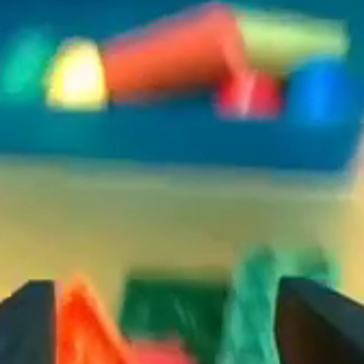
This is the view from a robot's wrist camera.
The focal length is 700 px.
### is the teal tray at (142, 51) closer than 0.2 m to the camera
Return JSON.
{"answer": false}

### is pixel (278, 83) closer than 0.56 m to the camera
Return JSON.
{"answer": true}

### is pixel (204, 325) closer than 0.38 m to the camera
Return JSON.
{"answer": true}

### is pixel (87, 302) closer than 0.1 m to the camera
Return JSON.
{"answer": false}

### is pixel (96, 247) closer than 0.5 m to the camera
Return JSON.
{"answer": true}

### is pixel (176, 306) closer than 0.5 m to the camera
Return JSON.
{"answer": true}

